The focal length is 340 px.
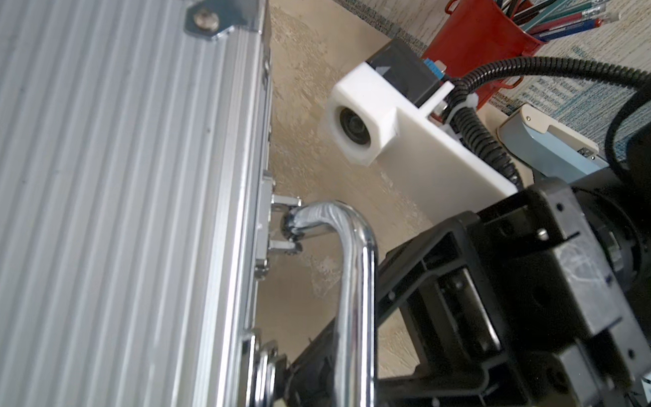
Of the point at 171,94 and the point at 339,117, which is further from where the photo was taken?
the point at 339,117

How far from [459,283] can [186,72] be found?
10.6 centimetres

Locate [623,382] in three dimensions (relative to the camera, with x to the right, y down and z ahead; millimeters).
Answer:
(92, 51, 92)

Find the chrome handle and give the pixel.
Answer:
[356, 264]

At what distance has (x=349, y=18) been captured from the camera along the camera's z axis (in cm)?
39.1

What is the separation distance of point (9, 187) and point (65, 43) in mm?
37

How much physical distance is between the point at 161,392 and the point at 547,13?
385 millimetres

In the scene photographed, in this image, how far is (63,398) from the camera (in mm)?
71

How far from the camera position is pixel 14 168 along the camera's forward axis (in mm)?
84

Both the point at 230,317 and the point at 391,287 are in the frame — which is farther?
the point at 391,287

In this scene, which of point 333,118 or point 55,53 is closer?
point 55,53

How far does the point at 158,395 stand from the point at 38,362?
25 millimetres

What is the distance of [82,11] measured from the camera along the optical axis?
0.325 ft

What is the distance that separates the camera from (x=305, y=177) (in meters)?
0.264

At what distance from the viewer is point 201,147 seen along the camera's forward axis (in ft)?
0.302

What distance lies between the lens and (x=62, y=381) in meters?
0.072

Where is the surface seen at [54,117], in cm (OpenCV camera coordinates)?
(-6.5, -1.9, 8.9)

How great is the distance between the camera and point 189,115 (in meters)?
0.094
